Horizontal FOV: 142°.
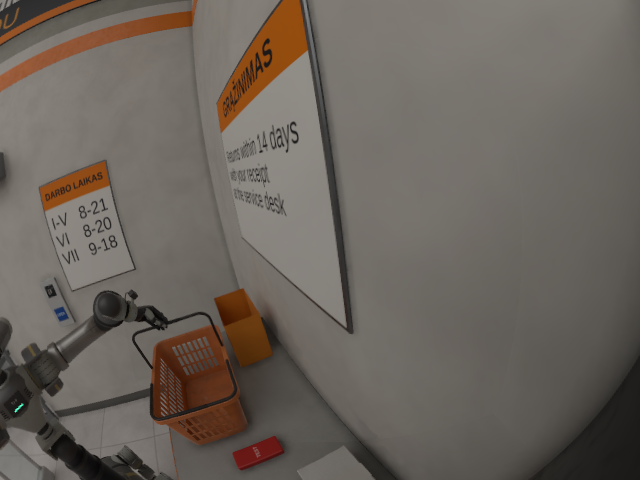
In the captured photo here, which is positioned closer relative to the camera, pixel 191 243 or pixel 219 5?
pixel 219 5

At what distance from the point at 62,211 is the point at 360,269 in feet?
6.680

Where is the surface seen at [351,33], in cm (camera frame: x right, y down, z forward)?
(3.7, -24.2, 23.3)

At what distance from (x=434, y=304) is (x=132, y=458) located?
5.566ft

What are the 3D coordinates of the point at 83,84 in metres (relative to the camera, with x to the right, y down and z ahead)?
(-1.660, -1.092, 1.014)

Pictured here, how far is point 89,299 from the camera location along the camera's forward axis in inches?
53.79

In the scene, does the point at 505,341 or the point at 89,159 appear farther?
the point at 89,159

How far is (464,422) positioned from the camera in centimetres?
24.5

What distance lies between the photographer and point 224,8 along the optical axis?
0.587 meters

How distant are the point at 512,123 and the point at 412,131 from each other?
101 millimetres

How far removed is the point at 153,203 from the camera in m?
1.531

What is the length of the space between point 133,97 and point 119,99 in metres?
0.109

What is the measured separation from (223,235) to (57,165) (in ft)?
4.708

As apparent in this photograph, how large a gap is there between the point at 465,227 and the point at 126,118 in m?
1.991

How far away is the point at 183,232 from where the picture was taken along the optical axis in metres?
1.688

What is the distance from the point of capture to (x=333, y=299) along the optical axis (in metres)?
0.469

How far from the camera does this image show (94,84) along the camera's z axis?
1064 millimetres

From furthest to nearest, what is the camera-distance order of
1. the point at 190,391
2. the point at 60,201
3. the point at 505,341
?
the point at 60,201, the point at 190,391, the point at 505,341

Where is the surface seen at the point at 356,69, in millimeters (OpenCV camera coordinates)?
(42, -198, 252)

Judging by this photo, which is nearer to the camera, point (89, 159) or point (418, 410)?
point (418, 410)

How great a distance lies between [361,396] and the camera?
1.685 feet

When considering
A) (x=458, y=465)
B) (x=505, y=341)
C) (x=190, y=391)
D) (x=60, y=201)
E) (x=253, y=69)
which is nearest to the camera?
(x=505, y=341)

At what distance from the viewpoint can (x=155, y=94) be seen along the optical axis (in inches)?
52.73
